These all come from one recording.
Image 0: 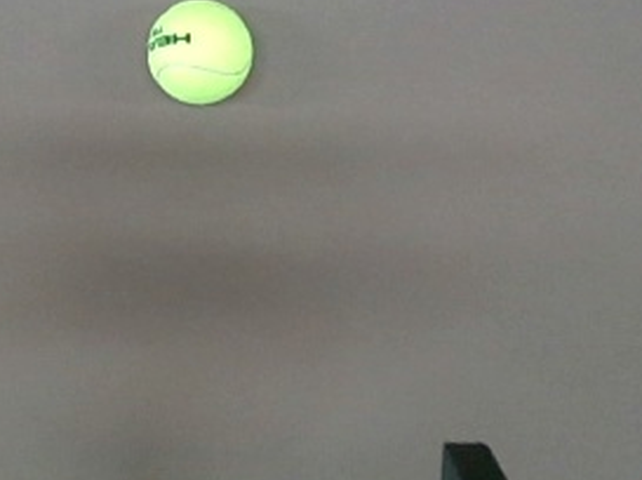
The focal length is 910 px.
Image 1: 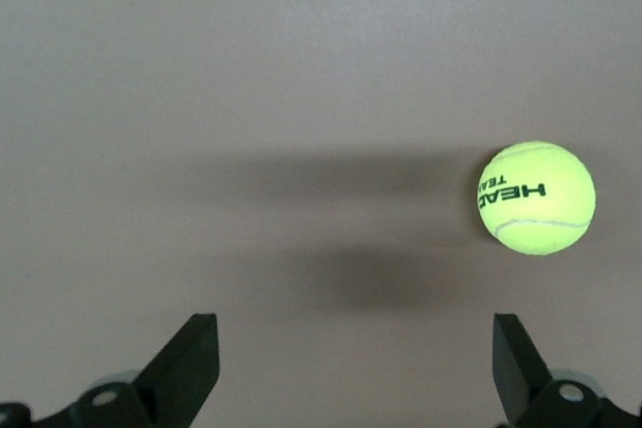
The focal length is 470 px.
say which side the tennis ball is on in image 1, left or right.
right

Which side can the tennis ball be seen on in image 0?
left

